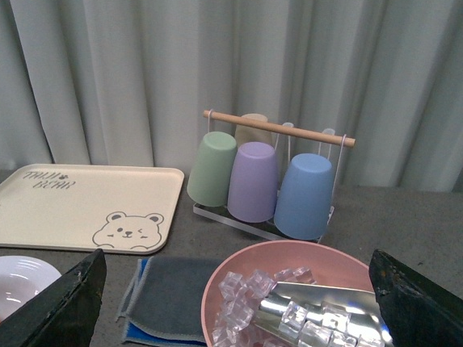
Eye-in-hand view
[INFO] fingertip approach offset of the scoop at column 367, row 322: 114 millimetres
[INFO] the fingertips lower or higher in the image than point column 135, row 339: higher
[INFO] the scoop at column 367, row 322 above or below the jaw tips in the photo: below
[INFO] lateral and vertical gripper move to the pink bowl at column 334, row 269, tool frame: right 143 millimetres, down 202 millimetres
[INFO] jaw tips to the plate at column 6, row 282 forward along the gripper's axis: 234 millimetres
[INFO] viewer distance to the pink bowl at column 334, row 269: 373 millimetres
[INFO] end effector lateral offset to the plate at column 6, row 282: left 280 millimetres
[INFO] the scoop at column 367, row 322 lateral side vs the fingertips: right
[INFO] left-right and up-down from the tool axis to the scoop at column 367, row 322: right 140 millimetres, down 185 millimetres
